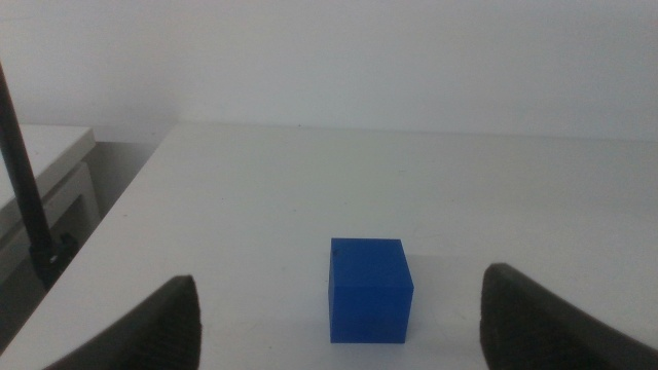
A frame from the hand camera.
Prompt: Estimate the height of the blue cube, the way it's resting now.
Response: ~5.5 cm

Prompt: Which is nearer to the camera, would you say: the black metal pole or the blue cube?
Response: The blue cube

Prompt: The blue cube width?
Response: ~5.2 cm

